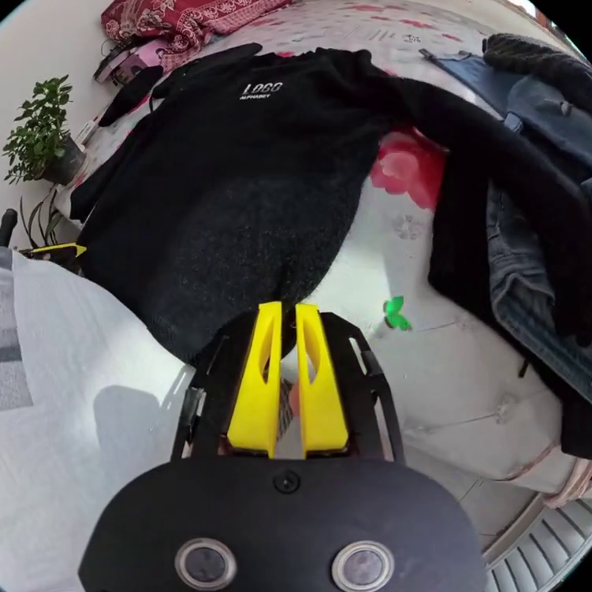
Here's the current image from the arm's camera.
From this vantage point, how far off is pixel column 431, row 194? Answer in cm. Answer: 24 centimeters
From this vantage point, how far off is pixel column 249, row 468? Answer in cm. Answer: 4 centimeters
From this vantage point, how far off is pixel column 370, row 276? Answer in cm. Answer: 23 centimeters
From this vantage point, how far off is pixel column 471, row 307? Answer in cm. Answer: 19 centimeters
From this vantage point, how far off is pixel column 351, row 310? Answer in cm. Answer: 23 centimeters
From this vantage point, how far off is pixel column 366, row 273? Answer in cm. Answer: 23 centimeters
